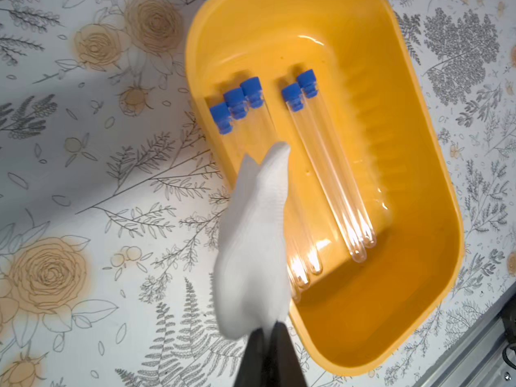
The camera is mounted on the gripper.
the test tube at (x=306, y=80) along-axis distance ahead of gripper (cm) ... 17.6
the test tube at (x=306, y=80) vert. offset from the gripper's centerline, wrist cam (cm) ... up: 5.3
jaw alignment to the yellow tray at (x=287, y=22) (cm) ... right: 1.8, up: 9.3
hand lateral shift for the test tube at (x=306, y=80) (cm) ... right: 3.4
